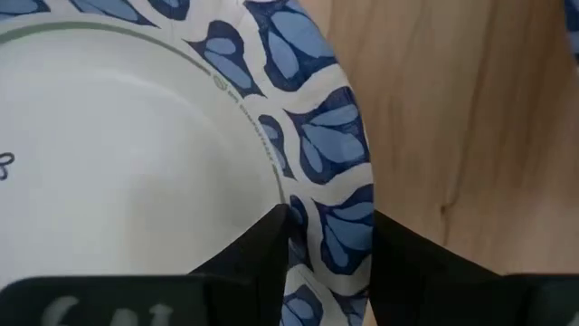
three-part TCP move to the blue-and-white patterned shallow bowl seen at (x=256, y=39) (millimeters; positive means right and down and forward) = (-20, -61, -9)
